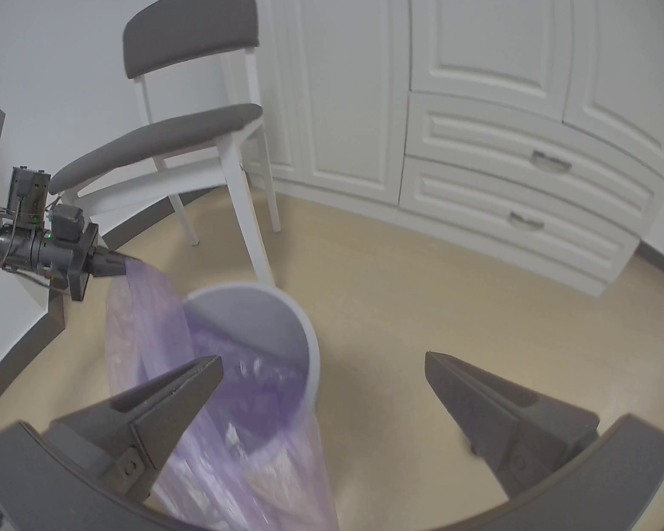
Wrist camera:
[INFO] the spot at x=308, y=101 observed depth: 63 centimetres
[INFO] depth reading for the spot at x=466, y=349: 44 centimetres
[INFO] the spot at x=147, y=221 vs the spot at x=202, y=319 nearer: the spot at x=202, y=319
[INFO] dist the spot at x=147, y=221 to the spot at x=184, y=239: 34 centimetres
[INFO] camera-to-spot at x=184, y=239 distance: 78 centimetres
[INFO] measured distance the spot at x=202, y=319 to the spot at x=491, y=162: 73 centimetres
